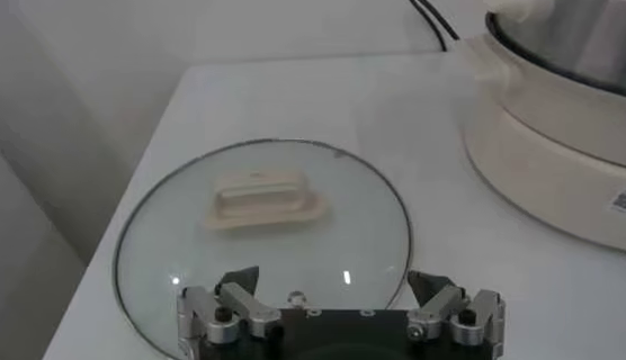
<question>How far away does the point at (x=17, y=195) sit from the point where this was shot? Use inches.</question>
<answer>About 24 inches.</answer>
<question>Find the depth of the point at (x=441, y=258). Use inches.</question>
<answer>Around 13 inches.</answer>
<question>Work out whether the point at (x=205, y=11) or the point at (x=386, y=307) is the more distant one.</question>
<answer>The point at (x=205, y=11), I'd say.</answer>
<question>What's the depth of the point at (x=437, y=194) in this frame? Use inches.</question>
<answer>About 16 inches.</answer>
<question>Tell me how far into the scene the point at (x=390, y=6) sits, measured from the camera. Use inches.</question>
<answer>About 24 inches from the camera.</answer>
